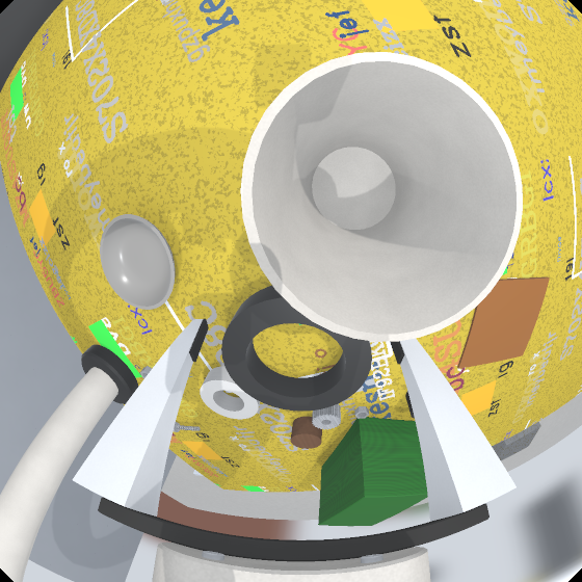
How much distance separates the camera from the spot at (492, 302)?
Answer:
0.164 metres
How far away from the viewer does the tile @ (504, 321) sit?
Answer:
0.169 metres
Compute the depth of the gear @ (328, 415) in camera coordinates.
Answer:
0.214 metres
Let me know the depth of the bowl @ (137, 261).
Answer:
0.181 metres
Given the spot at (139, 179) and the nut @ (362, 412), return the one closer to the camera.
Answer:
the spot at (139, 179)
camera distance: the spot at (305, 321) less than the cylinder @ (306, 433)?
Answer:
yes
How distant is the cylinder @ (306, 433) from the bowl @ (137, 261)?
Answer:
0.226 metres
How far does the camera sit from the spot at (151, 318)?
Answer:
0.211 metres
